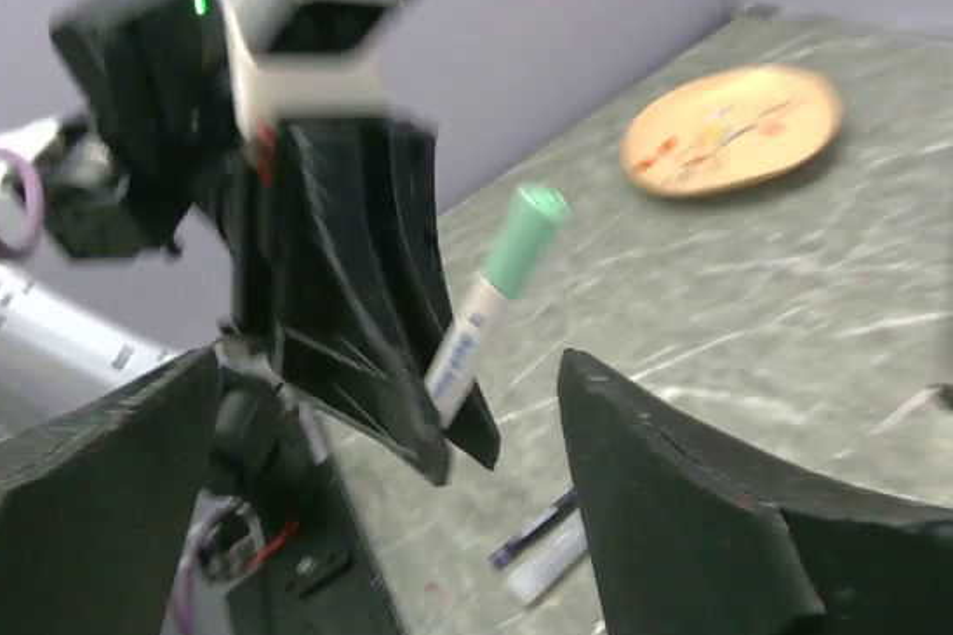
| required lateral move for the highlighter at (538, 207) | right |
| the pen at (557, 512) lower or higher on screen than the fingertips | lower |
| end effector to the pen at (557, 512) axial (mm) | 107 |
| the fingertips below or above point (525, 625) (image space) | above |
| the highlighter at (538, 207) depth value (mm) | 171 |
